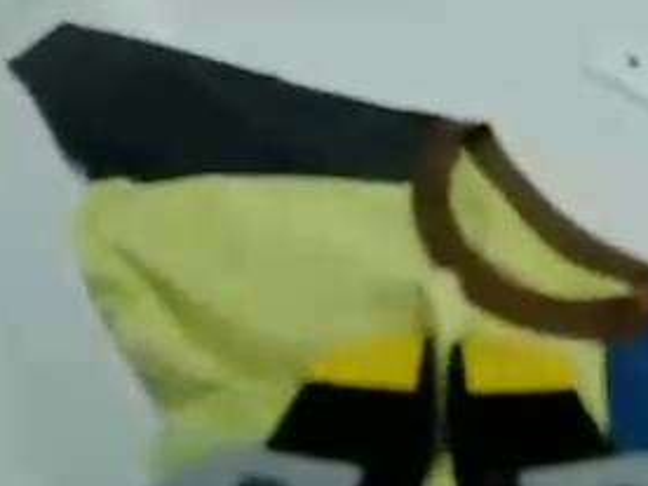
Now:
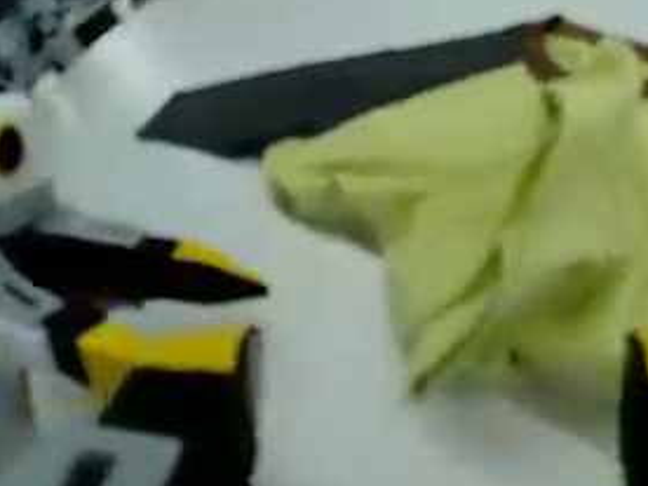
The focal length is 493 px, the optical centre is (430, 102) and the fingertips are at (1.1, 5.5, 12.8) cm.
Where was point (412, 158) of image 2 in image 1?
[220, 308]
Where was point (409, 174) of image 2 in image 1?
[205, 342]
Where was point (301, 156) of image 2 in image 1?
[118, 217]
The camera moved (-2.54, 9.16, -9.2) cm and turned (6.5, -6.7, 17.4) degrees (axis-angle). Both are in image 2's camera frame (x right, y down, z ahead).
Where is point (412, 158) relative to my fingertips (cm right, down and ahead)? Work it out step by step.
Same point in image 1: (220, 308)
Lens distortion: too large to triangulate
Estimated depth ≈ 26.6 cm
Right of the camera = (x - centre x) · depth / focal length = (412 - 430) · 26.6 / 493 = -1.0 cm
Down from the camera = (y - centre y) · depth / focal length = (158 - 102) · 26.6 / 493 = 3.0 cm
Offset = (right, down, depth) - fingertips = (-1.0, 3.0, 26.6) - (1.1, 5.5, 12.8) = (-2.1, -2.5, 13.8) cm
Between the fingers? no
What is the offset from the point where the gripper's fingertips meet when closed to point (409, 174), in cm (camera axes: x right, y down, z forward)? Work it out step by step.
Same point in image 1: (205, 342)
Lens distortion: too large to triangulate
Estimated depth ≈ 25.2 cm
Right of the camera = (x - centre x) · depth / focal length = (409 - 430) · 25.2 / 493 = -1.1 cm
Down from the camera = (y - centre y) · depth / focal length = (174 - 102) · 25.2 / 493 = 3.7 cm
Offset = (right, down, depth) - fingertips = (-1.1, 3.7, 25.2) - (1.1, 5.5, 12.8) = (-2.2, -1.8, 12.4) cm
Between the fingers? no
